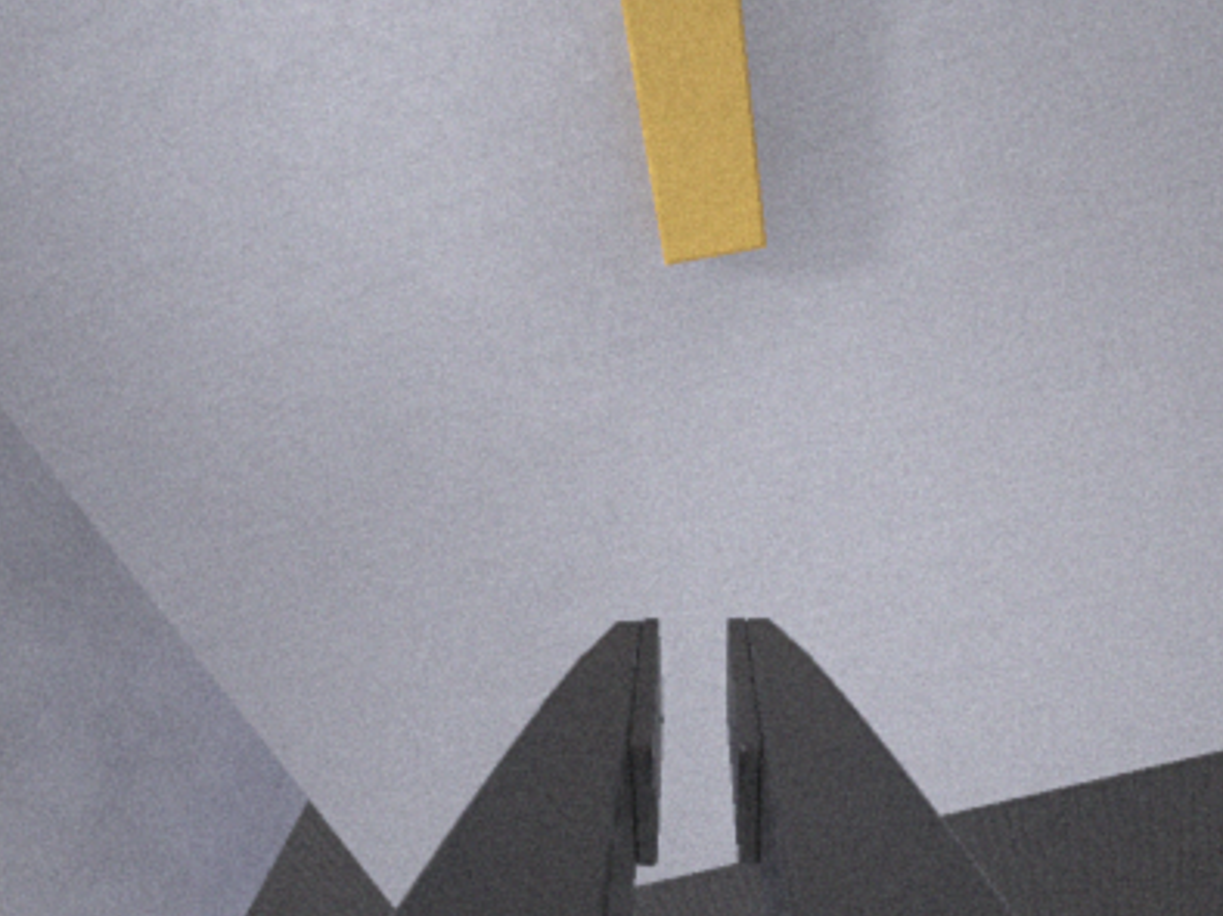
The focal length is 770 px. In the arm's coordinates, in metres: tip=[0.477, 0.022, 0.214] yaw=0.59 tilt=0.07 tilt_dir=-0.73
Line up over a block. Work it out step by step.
Block: at (693, 107)
Spot straight below the gripper: (679, 321)
Gap right in the picture: about 0.005 m
Gap up in the picture: about 0.067 m
Picture right, in the arm's axes = (cos(yaw), sin(yaw)) = (cos(0.59), sin(0.59)) = (0.831, 0.556)
Picture up, in the arm's axes = (-sin(yaw), cos(yaw)) = (-0.556, 0.831)
Move = gap right * picture right + gap up * picture up = 0.005 * (0.831, 0.556) + 0.067 * (-0.556, 0.831) = (-0.033, 0.058) m
Target = tip + move = (0.477, 0.022) + (-0.033, 0.058) = (0.444, 0.080) m
Length of the move = sqrt((-0.033)^2 + 0.058^2) = 0.067 m
Lined up already (within 0.02 m)? 0.067 >= 0.02, so no
